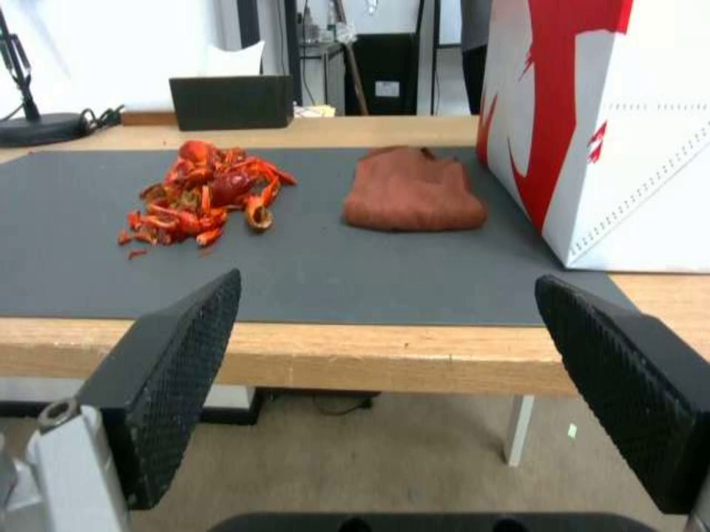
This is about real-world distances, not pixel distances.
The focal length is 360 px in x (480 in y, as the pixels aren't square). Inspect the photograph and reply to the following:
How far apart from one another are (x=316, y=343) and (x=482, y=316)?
0.461 ft

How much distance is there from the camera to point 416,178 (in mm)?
475

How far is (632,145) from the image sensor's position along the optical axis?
308mm

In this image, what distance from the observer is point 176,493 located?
109.0 cm

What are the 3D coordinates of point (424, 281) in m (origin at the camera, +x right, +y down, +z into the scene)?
(0.066, 0.010, 0.346)

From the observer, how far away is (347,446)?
117.3cm

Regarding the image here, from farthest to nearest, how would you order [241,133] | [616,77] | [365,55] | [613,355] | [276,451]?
1. [365,55]
2. [276,451]
3. [241,133]
4. [616,77]
5. [613,355]

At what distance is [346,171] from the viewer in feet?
1.966

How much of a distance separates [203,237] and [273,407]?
39.87 inches

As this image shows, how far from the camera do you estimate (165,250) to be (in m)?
0.382

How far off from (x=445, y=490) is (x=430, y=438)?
0.477ft

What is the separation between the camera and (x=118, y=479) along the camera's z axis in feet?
0.229

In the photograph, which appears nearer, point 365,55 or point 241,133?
point 241,133

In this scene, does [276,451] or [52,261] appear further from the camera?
[276,451]

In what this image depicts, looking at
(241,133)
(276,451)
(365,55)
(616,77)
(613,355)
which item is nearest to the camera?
(613,355)

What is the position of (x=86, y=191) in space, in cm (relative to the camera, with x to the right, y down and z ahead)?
(-39.9, -8.5, 53.0)

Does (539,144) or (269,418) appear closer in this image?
(539,144)

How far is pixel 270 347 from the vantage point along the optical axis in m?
0.278

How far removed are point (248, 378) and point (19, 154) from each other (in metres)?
0.762

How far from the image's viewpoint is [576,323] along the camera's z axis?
0.349 ft

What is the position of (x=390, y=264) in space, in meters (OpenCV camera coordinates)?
(0.036, -0.003, 0.370)

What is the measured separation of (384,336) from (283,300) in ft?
0.308

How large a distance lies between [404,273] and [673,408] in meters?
0.284
